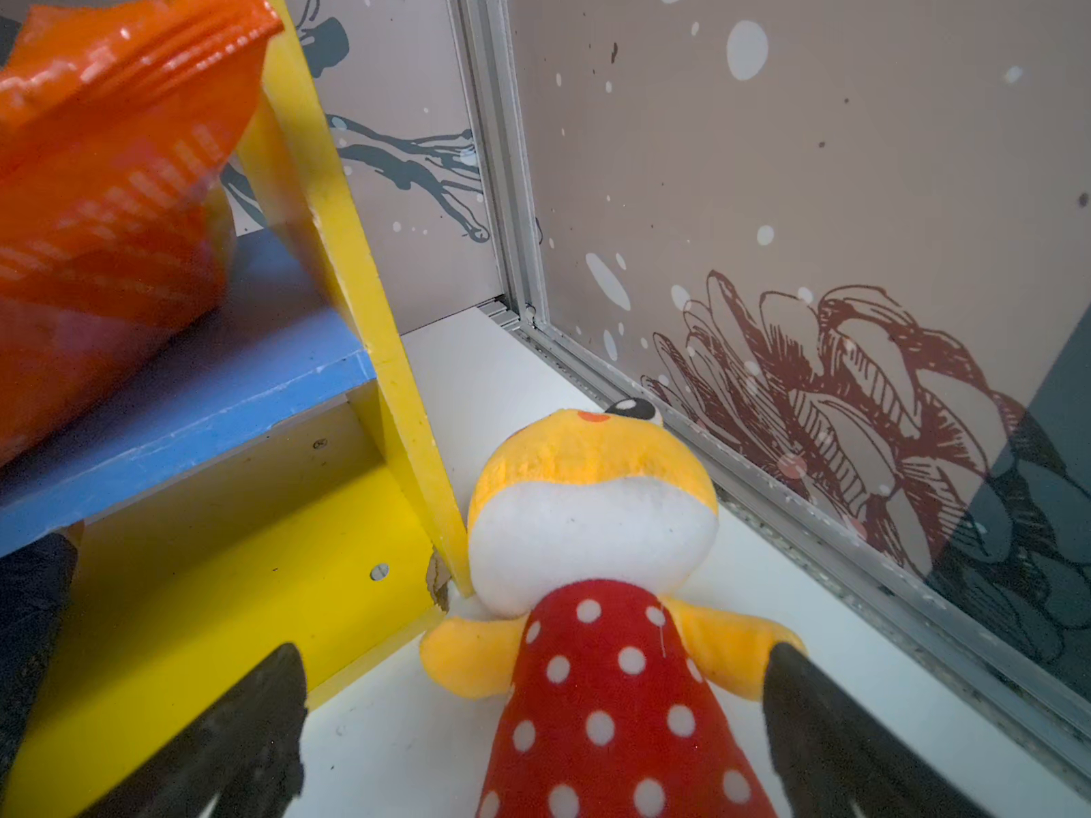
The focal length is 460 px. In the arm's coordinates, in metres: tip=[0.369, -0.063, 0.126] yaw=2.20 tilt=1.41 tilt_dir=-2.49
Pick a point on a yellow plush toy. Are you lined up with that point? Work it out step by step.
Yellow plush toy: at (591, 523)
Spot straight below the gripper: (555, 769)
Gap right in the picture ≈ 0.017 m
Gap up in the picture ≈ 0.066 m
Picture right, in the arm's axes = (cos(yaw), sin(yaw)) = (cos(2.20), sin(2.20)) = (-0.589, 0.808)
Picture up, in the arm's axes = (-sin(yaw), cos(yaw)) = (-0.808, -0.589)
Move = gap right × picture right + gap up × picture up = 0.017 × (-0.589, 0.808) + 0.066 × (-0.808, -0.589) = (-0.063, -0.025) m
Goal = tip + move = (0.369, -0.063) + (-0.063, -0.025) = (0.306, -0.088) m
Distance to move = √((-0.063)² + (-0.025)²) = 0.068 m
Lined up (within 0.02 m)? 0.068 ≥ 0.02, so no
